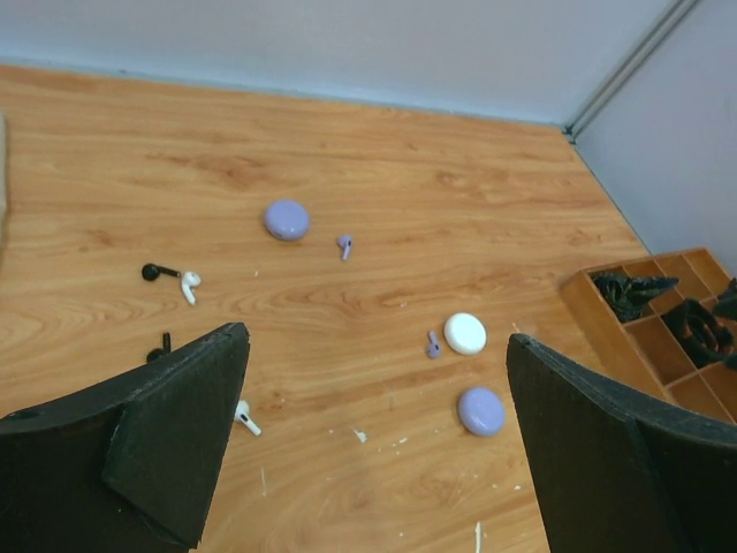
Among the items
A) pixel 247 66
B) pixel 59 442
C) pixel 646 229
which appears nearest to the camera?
pixel 59 442

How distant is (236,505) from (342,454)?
95mm

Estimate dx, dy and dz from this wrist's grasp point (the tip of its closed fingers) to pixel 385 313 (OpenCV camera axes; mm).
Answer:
(11, 18, 346)

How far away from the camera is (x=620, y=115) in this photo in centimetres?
89.6

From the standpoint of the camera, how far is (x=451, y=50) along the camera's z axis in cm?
70.7

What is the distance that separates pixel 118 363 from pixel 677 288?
2.573 feet

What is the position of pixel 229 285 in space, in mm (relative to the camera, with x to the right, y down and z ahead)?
(-144, 4, 444)

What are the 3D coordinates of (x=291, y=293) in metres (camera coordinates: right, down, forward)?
(-0.086, 0.013, 0.465)

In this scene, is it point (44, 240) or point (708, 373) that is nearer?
point (44, 240)

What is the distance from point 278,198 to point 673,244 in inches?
29.24

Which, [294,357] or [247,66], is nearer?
[294,357]

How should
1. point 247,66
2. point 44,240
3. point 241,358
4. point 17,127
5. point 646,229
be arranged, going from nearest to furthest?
1. point 241,358
2. point 44,240
3. point 17,127
4. point 247,66
5. point 646,229

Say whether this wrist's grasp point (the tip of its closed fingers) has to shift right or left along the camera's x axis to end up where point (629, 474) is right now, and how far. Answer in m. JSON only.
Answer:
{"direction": "right", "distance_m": 0.043}

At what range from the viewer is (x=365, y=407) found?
426 millimetres

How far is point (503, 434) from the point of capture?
0.465 metres

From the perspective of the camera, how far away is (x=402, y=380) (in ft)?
1.499

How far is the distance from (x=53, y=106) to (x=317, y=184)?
297 millimetres

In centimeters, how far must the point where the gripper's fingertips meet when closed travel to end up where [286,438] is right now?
27.2

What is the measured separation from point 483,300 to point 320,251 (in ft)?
0.694

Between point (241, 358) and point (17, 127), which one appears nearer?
point (241, 358)

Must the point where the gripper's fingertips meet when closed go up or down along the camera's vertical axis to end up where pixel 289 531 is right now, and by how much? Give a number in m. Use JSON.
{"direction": "down", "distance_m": 0.176}

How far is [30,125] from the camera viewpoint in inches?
18.07

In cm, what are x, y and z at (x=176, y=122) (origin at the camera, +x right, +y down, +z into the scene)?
(-23.9, -19.0, 53.7)

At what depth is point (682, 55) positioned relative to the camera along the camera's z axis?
788 mm

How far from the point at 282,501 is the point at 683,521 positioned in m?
0.346

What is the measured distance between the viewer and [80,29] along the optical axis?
0.512 metres

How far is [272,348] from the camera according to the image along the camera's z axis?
0.424 m
